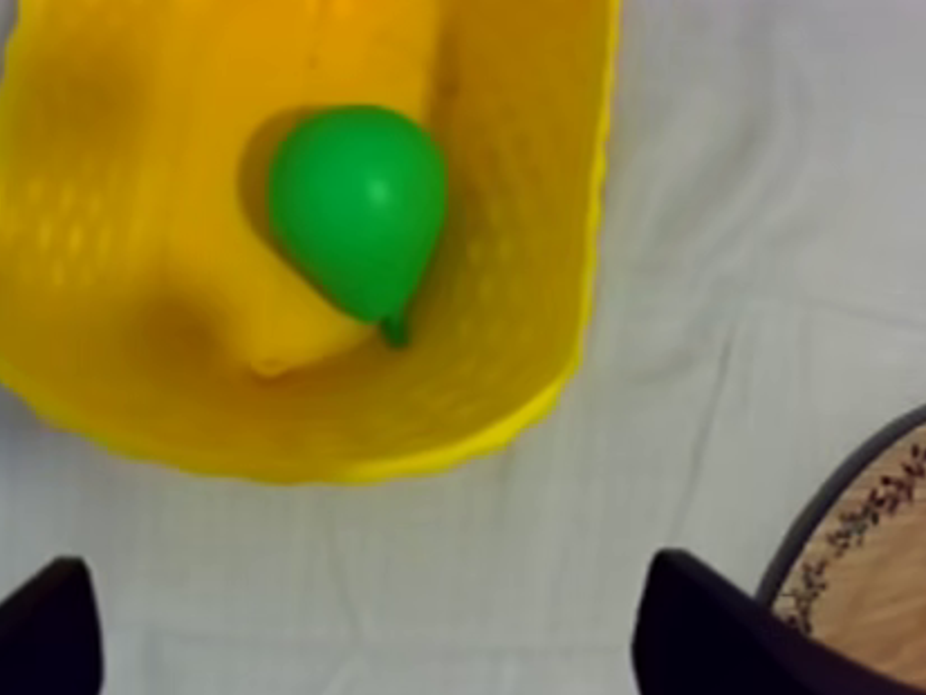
Before the grasp: does the green pear fit within a 13 centimetres grip aperture? (Y/N)
Y
How far from the green pear at column 359, row 207 is the yellow basket at column 77, row 335? A rough figure will do. Don't use digits.
Eleven centimetres
